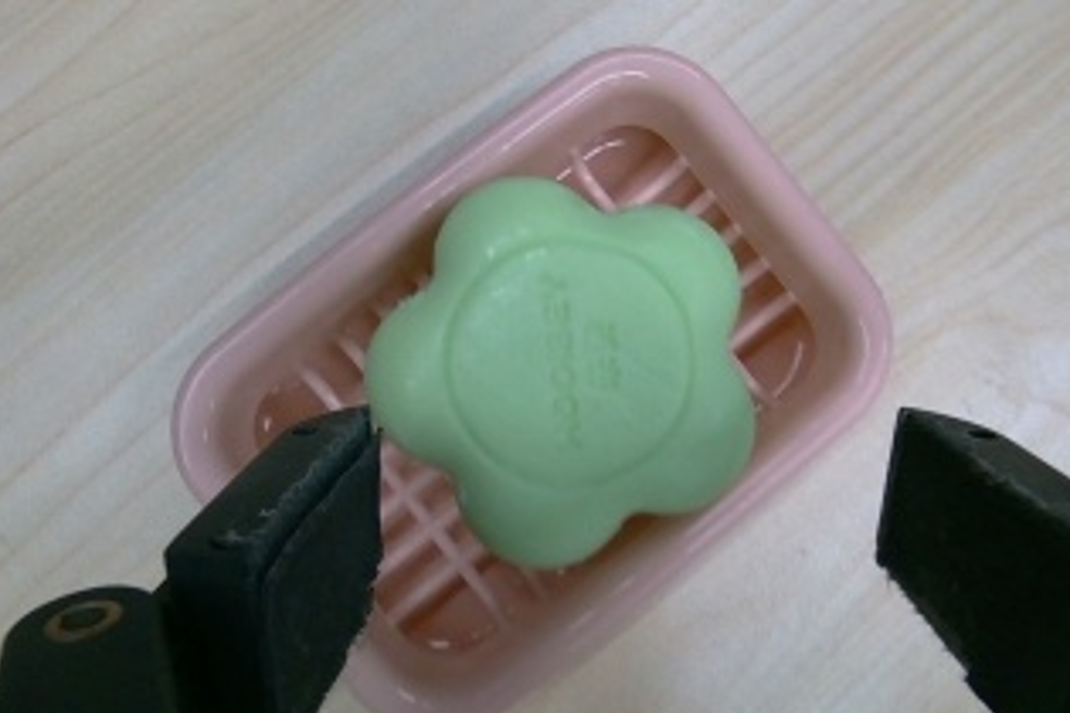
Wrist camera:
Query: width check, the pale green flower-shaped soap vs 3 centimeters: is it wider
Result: yes
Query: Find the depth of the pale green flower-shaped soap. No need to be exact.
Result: 11 centimeters
